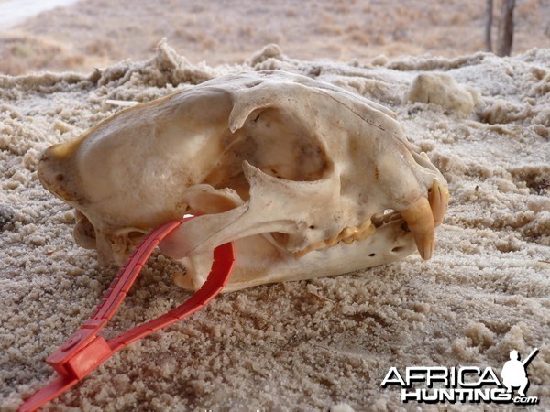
the animal skull located at (253, 181) maximum length (centimeters) = 20.5
breadth of the upper canine tooth located at (421, 226) (centimeters) = 1.3
the upper canine tooth located at (421, 226) ↔ the animal skull located at (253, 181) distance (centimeters) = 9.8
